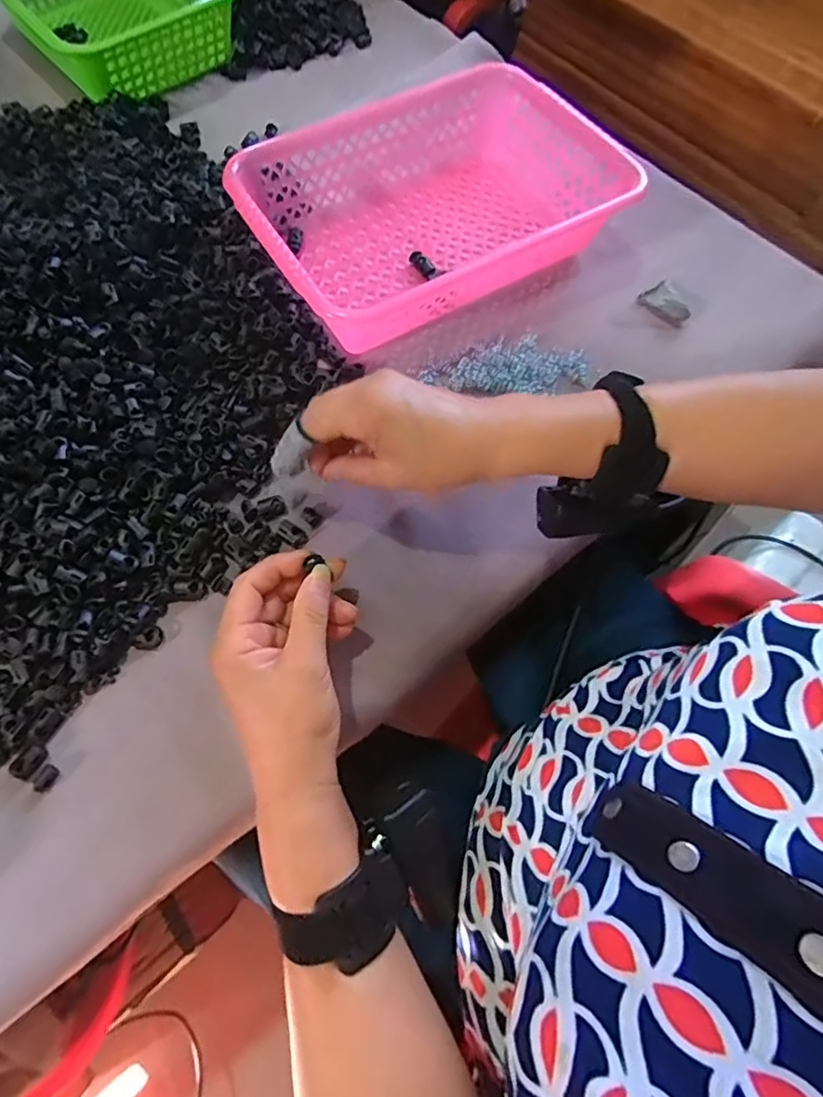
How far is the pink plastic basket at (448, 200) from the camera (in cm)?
51.1
